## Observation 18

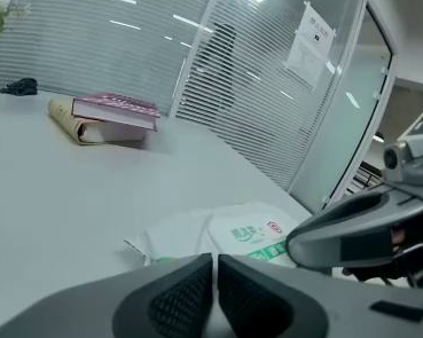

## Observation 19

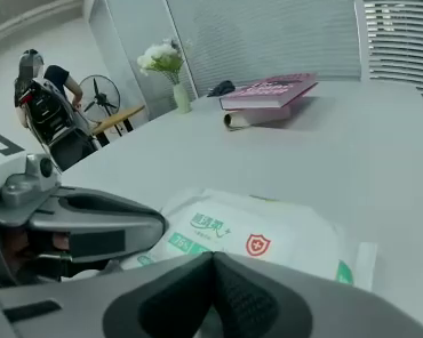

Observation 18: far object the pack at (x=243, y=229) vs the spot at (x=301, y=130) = spot at (x=301, y=130)
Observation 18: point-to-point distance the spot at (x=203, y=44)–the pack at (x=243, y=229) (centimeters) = 88.4
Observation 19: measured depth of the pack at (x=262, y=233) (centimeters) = 11.9
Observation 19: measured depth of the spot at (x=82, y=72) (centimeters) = 238.5
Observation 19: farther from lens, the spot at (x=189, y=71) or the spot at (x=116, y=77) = spot at (x=116, y=77)
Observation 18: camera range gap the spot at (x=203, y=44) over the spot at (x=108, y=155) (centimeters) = 45.4
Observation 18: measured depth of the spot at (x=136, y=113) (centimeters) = 30.1
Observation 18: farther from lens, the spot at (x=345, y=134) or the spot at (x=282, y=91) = spot at (x=345, y=134)
